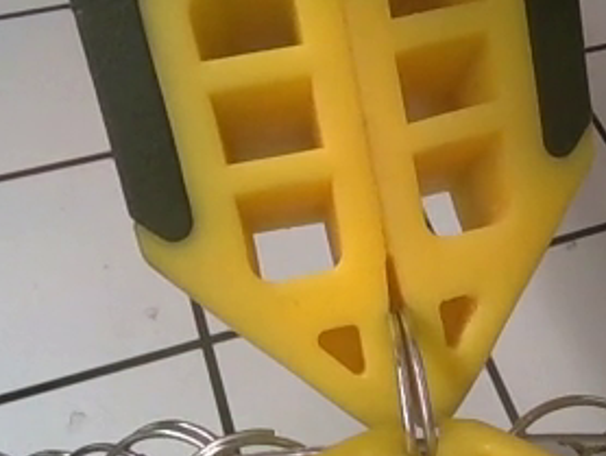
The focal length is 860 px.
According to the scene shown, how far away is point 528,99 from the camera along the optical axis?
0.307 ft

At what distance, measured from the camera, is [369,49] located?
0.298 feet

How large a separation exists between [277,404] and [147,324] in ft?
0.197

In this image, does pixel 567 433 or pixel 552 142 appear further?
pixel 567 433

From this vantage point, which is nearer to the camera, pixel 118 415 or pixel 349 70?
pixel 349 70

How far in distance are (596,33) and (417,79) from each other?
14.59 inches

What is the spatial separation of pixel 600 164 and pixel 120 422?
231 mm

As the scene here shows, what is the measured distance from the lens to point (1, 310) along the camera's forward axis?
13.58 inches

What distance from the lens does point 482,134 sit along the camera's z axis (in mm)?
94

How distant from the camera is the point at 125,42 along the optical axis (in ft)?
0.294

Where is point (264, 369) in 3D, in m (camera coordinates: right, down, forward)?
(-0.013, 0.052, 0.331)

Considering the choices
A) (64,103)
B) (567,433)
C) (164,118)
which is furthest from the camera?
(64,103)

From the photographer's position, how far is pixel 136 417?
0.321 meters

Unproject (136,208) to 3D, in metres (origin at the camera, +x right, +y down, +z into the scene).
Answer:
(-0.017, -0.002, 0.093)

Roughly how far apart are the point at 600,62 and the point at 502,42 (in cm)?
35.7

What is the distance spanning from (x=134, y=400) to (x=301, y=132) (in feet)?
0.792

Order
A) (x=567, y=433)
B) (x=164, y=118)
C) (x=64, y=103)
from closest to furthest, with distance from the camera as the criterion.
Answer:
(x=164, y=118) < (x=567, y=433) < (x=64, y=103)

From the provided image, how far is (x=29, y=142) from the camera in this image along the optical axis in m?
0.389

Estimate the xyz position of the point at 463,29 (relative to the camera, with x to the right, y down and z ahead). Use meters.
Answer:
(0.017, -0.022, 0.091)

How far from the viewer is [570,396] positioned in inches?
12.66

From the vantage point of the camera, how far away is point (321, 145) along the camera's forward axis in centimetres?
9.4
